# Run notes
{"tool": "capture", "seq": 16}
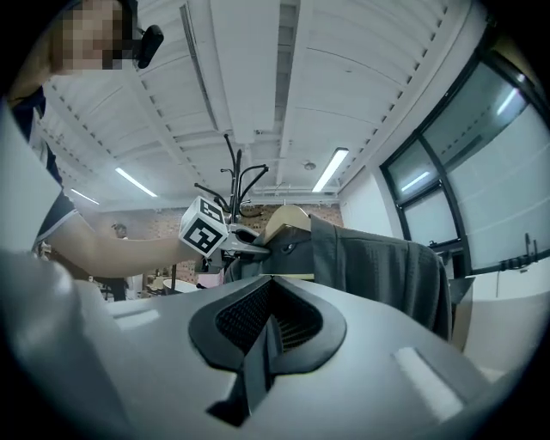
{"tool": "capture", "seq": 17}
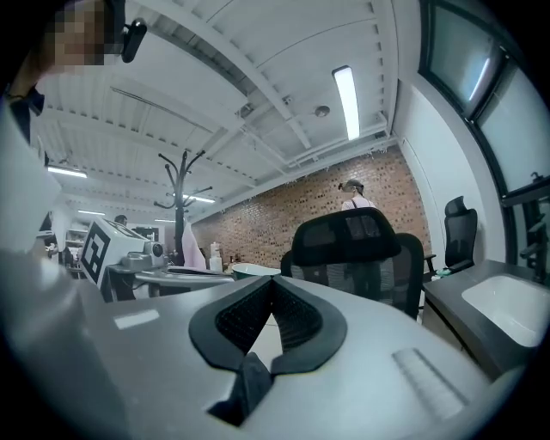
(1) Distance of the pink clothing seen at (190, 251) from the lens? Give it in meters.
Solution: 0.49
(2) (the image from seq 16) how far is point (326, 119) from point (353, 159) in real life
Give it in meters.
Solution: 1.20
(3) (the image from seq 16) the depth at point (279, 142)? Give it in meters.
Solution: 1.97
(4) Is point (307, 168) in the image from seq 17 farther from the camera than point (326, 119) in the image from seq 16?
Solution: yes
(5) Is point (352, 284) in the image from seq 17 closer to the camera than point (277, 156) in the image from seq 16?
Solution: yes
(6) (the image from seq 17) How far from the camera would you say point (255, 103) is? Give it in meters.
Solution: 1.46
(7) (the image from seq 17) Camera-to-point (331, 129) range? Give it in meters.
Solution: 2.00
